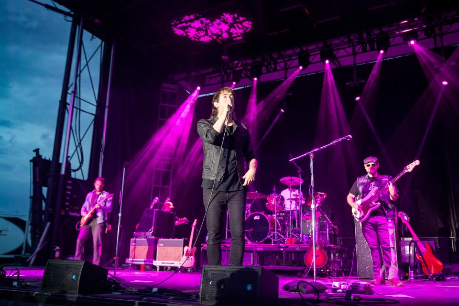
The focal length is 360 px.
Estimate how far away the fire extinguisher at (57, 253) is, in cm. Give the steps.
Edge pixels: (57, 246), (57, 260)
Real size ≈ 29.7 cm
Size in pixels = 260 - 246 = 14 px
Distance = focal length × real size / size in pixels = 360 × 29.7 / 14 = 763.7 cm
